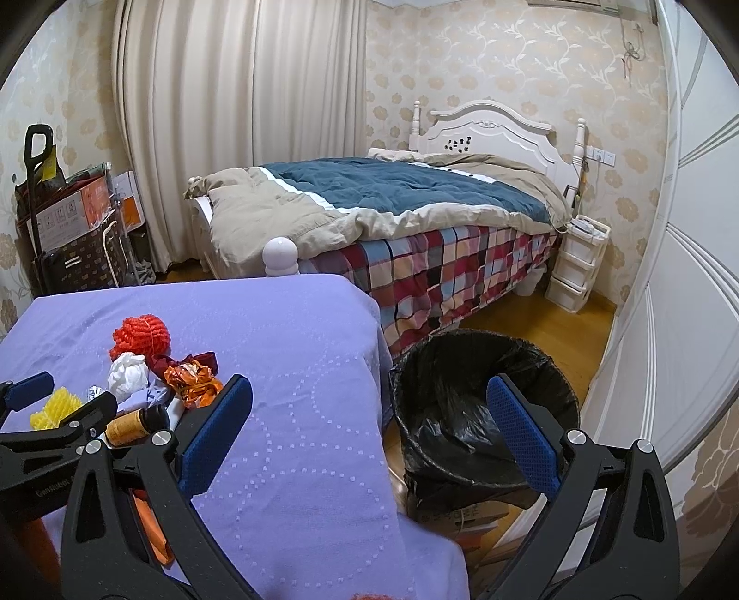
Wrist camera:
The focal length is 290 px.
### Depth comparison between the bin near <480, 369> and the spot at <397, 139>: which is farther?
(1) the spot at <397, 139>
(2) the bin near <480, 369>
(1) the spot at <397, 139>

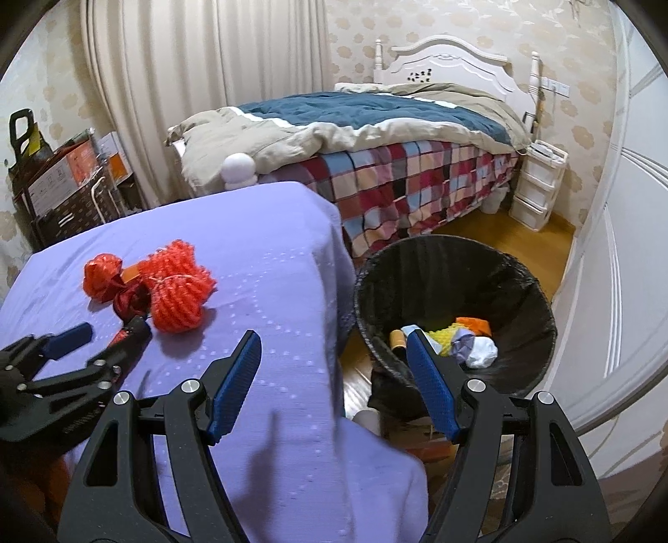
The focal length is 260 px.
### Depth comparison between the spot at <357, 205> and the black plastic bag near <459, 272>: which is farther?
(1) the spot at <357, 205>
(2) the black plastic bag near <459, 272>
(1) the spot at <357, 205>

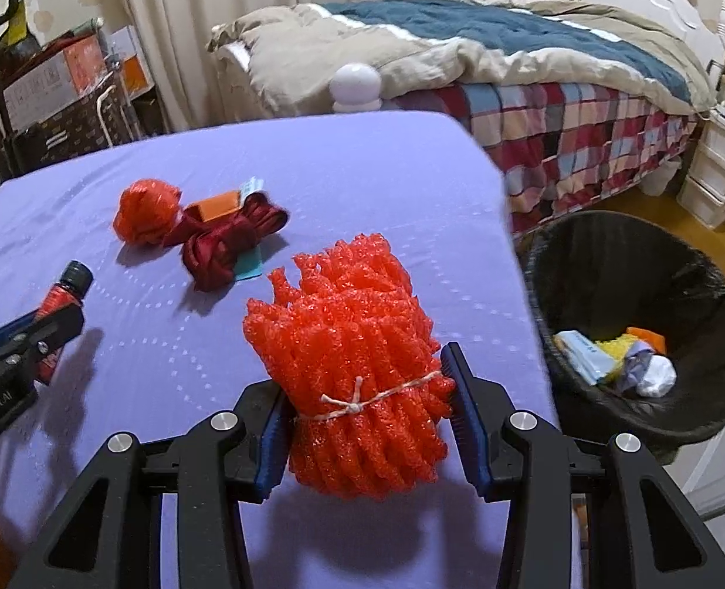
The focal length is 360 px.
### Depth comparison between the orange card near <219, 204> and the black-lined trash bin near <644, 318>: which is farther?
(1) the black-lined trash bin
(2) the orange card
(1) the black-lined trash bin

